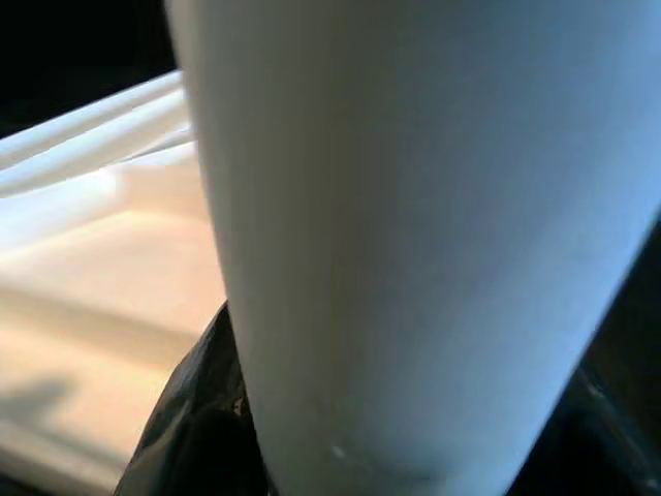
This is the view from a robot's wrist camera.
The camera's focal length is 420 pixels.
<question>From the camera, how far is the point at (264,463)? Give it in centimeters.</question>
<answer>6.4</answer>
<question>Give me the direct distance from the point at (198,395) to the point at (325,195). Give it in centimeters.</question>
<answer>3.6</answer>
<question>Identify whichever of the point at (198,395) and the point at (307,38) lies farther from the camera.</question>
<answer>point at (198,395)</answer>
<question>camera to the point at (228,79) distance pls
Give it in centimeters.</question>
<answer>4.6</answer>
